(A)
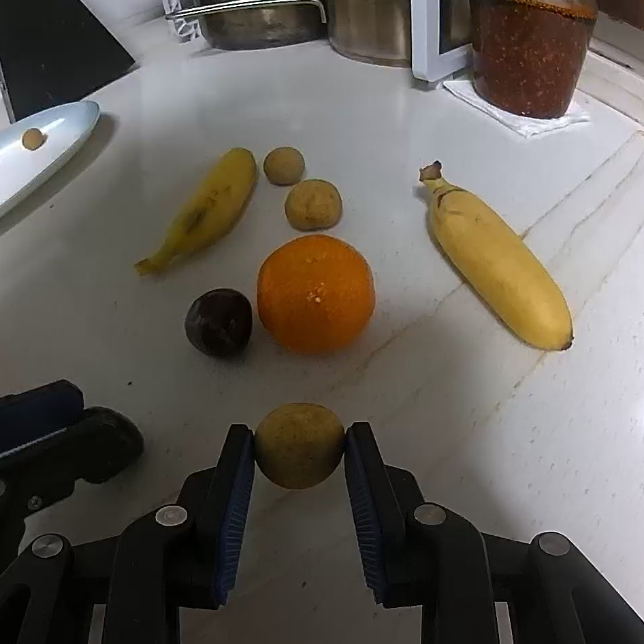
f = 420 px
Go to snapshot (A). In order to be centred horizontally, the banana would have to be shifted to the left.
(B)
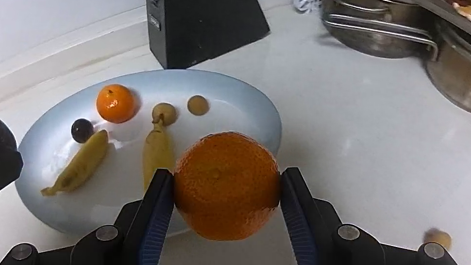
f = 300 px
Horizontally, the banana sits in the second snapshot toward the left.
